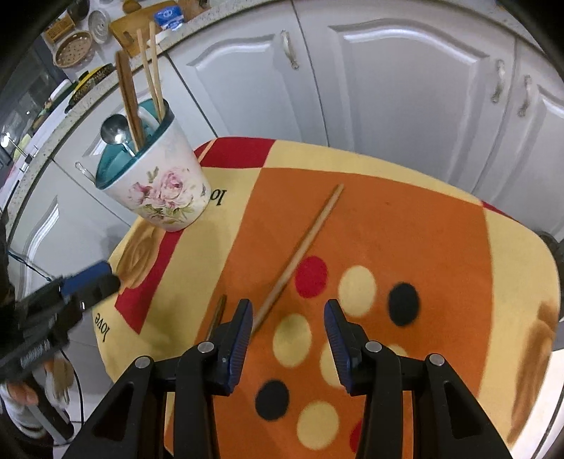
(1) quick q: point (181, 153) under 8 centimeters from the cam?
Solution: no
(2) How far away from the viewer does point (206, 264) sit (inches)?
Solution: That's 8.5 inches.
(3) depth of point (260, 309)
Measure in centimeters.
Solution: Looks like 17.4 centimeters.
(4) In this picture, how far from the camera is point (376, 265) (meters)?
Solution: Depth: 0.167 meters.
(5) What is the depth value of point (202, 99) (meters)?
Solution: Looks like 0.574 meters.
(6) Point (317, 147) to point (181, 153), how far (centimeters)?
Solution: Around 16.2 centimeters, point to point.
